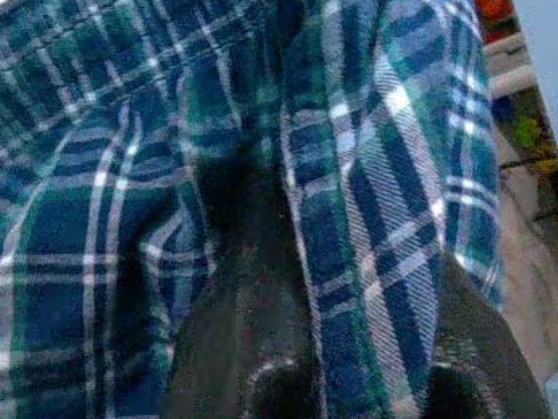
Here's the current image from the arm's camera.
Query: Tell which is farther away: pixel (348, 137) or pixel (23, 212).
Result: pixel (23, 212)
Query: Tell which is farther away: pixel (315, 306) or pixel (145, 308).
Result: pixel (145, 308)
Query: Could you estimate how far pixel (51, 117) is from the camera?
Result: 11.4 centimetres
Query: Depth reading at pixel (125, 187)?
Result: 9.7 centimetres
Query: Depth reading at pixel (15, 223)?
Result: 10.1 centimetres
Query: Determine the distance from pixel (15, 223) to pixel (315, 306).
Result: 6.7 centimetres
